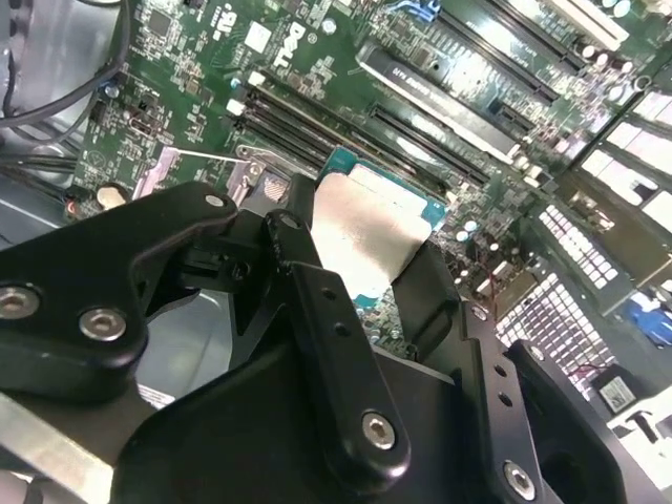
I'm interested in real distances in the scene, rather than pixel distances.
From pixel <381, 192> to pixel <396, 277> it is 3.4cm.
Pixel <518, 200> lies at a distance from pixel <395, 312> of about 12.8cm.
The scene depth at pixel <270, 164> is 27.8cm.
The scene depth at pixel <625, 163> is 23.6cm.
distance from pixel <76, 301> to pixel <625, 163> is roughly 27.5cm
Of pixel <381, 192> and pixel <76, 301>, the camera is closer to pixel <76, 301>.
